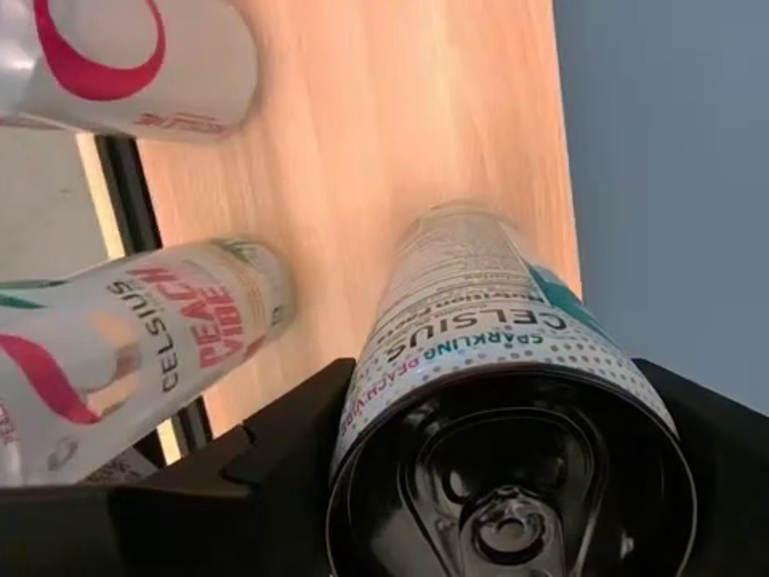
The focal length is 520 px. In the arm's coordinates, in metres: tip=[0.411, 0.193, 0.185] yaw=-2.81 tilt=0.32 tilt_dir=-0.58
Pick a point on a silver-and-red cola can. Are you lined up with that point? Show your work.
Silver-and-red cola can: pixel (72, 359)
Spot straight below the gripper: (493, 383)
Offset right in the image ≈ -0.093 m
Offset up in the image ≈ 0.004 m
Image right, in the arm's axes = (cos(yaw), sin(yaw)) = (cos(-2.81), sin(-2.81)) = (-0.946, -0.326)
Image up, in the arm's axes = (-sin(yaw), cos(yaw)) = (0.326, -0.946)
Move = offset right × image right + offset up × image up = -0.093 × (-0.946, -0.326) + 0.004 × (0.326, -0.946) = (0.089, 0.027) m
Target = tip + move = (0.411, 0.193) + (0.089, 0.027) = (0.500, 0.220) m
Length of the move = √(0.089² + 0.027²) = 0.093 m
Lined up (within 0.02 m)? 0.093 ≥ 0.02, so no
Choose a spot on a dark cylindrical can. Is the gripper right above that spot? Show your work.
Dark cylindrical can: pixel (510, 467)
Spot straight below the gripper: (493, 383)
Offset right in the image ≈ 0.006 m
Offset up in the image ≈ -0.003 m
Image right, in the arm's axes = (cos(yaw), sin(yaw)) = (cos(-2.81), sin(-2.81)) = (-0.946, -0.326)
Image up, in the arm's axes = (-sin(yaw), cos(yaw)) = (0.326, -0.946)
Move = offset right × image right + offset up × image up = 0.006 × (-0.946, -0.326) + (-0.003) × (0.326, -0.946) = (-0.007, 0.001) m
Target = tip + move = (0.411, 0.193) + (-0.007, 0.001) = (0.404, 0.194) m
Length of the move = √((-0.007)² + 0.001²) = 0.007 m
Lined up (within 0.02 m)? 0.007 < 0.02, so yes
